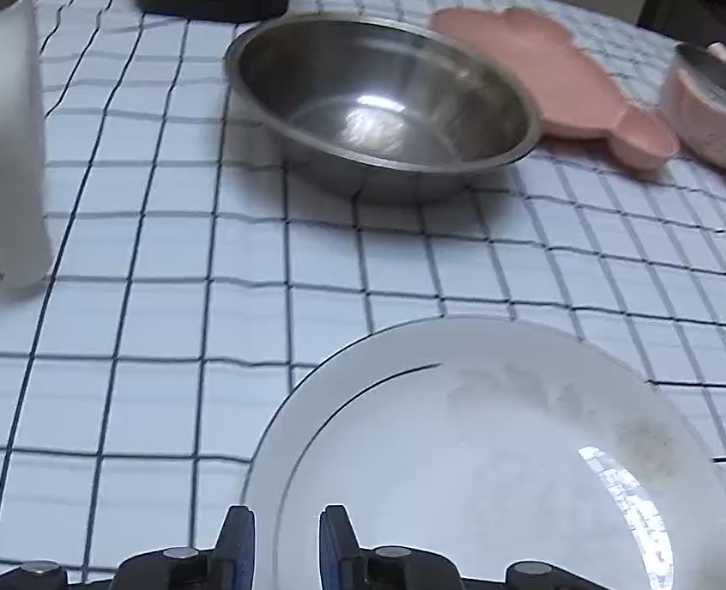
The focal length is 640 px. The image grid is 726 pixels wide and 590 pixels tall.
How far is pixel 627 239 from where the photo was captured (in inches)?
15.67

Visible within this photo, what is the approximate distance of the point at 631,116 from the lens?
0.48 metres

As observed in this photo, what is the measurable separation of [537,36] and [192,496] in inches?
20.54

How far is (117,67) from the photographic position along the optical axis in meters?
0.42

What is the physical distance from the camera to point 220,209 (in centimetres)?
33.6

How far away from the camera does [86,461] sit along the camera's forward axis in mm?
225

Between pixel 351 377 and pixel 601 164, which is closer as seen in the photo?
pixel 351 377

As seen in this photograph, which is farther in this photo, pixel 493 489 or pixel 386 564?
pixel 493 489

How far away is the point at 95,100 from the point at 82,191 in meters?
0.10

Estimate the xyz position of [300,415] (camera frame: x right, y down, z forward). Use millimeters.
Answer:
(-22, 43, 227)

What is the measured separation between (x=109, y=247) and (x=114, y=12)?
0.30 m

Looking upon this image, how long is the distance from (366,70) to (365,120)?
40 mm

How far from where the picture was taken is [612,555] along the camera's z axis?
232mm

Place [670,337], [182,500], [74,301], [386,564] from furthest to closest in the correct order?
[670,337] → [74,301] → [182,500] → [386,564]

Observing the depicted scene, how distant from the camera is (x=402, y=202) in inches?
14.18

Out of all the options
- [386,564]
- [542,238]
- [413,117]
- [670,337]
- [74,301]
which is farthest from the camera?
[413,117]

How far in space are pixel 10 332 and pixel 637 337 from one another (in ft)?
1.05

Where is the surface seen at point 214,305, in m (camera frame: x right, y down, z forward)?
(-0.068, 0.004, 0.290)

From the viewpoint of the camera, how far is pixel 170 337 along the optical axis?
0.27 m

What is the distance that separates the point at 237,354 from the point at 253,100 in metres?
0.14

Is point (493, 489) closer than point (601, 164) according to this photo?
Yes

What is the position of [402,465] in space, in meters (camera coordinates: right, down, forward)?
(0.016, 0.064, 0.238)

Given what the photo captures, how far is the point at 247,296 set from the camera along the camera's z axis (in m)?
0.30
